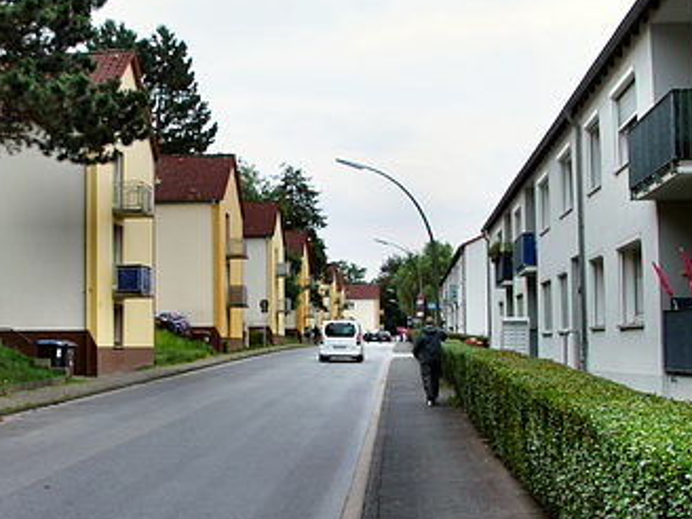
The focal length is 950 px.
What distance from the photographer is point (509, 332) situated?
32.4m

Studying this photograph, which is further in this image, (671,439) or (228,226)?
(228,226)

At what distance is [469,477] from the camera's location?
10231 mm

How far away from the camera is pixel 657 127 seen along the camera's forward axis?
45.8 feet

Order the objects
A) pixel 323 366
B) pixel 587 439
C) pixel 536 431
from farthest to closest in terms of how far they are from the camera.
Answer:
pixel 323 366 > pixel 536 431 > pixel 587 439

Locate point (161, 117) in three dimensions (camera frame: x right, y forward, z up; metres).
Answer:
(-13.02, 66.49, 10.05)

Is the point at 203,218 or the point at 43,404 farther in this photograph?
the point at 203,218

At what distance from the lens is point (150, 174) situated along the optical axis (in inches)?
1405

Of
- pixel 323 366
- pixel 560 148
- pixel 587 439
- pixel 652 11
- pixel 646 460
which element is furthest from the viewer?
pixel 323 366

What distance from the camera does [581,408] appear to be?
6.72 meters

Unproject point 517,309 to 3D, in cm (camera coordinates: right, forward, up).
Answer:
(579, 3348, -171)

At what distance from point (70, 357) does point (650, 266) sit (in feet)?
52.1

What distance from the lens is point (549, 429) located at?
7573 millimetres

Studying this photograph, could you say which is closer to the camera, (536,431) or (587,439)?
(587,439)

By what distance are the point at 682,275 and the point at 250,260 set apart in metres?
48.4

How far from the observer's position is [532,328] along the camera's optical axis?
29776mm

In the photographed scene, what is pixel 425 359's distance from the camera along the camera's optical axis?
763 inches

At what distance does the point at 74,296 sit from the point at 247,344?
102 feet

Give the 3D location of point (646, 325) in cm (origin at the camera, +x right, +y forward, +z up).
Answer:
(488, 1636, -110)

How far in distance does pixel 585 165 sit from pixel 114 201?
52.8 feet

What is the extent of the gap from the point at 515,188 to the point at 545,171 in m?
5.16

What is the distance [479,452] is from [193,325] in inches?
1424

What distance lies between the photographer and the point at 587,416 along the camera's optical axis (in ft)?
20.5
